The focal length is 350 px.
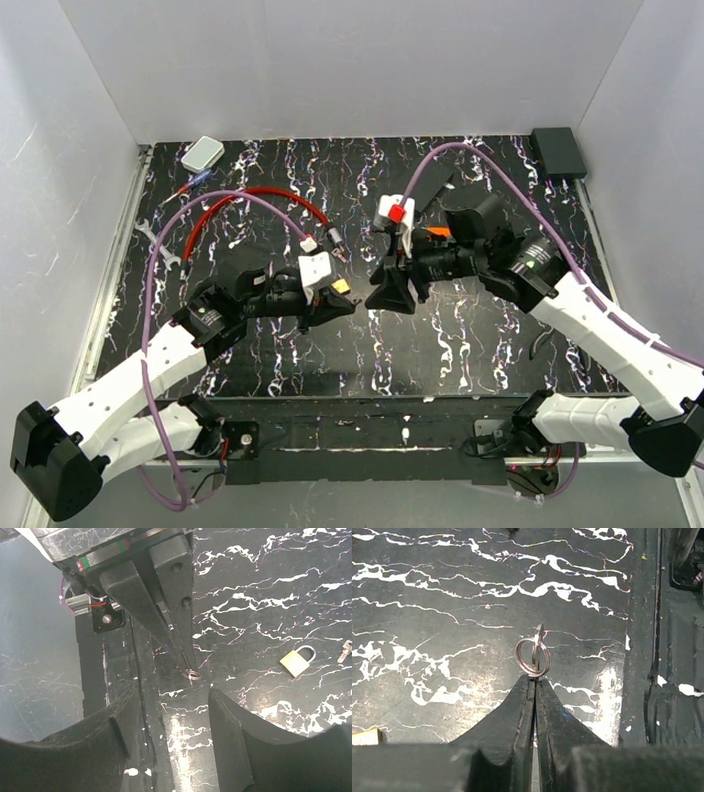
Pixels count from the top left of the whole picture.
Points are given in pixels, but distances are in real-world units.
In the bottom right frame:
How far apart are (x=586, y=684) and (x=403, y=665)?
0.639 ft

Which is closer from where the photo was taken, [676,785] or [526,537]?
[676,785]

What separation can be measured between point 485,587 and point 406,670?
131 millimetres

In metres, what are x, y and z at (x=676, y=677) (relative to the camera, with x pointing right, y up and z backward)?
(0.164, -0.019, -0.377)

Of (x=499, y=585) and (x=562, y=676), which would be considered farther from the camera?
(x=499, y=585)

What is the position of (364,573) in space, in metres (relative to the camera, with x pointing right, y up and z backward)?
(-0.194, 0.104, -0.414)

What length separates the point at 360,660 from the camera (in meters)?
0.372

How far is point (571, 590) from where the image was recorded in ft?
1.351

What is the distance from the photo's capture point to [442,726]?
350 mm

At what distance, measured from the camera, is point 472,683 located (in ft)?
1.203

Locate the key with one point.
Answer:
[534,656]

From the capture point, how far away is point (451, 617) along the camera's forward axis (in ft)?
1.294

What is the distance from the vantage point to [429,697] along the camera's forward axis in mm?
360

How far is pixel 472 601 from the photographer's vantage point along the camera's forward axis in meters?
0.403

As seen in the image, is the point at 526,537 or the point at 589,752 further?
the point at 526,537

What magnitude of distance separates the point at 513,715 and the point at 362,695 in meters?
0.307

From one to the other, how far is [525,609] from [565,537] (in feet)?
0.395

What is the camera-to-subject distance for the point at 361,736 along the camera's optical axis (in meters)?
0.336
